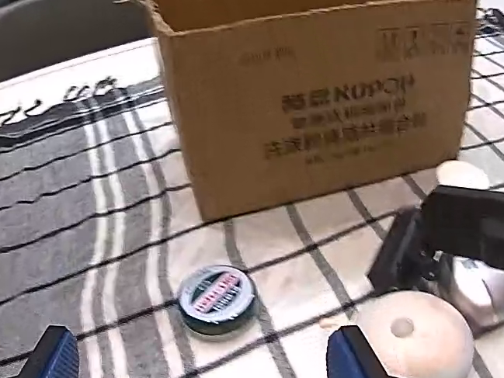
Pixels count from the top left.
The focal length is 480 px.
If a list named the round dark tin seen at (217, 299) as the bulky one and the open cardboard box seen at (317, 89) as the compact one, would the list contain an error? yes
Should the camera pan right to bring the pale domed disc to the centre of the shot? yes
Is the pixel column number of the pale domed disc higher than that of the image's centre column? yes
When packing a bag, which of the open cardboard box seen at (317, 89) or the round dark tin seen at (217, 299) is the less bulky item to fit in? the round dark tin
